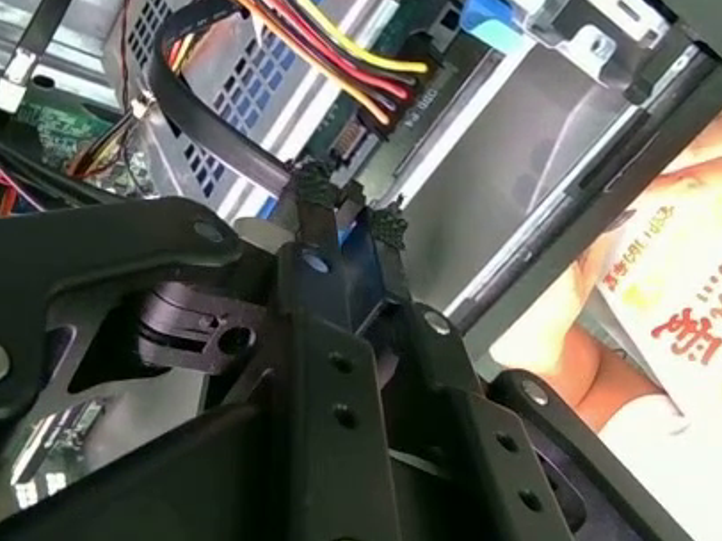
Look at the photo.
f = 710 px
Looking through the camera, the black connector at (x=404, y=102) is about 172 mm away.
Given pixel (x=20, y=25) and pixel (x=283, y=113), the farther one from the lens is pixel (x=20, y=25).
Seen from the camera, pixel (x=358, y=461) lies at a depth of 77 mm.
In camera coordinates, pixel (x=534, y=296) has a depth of 241 mm.
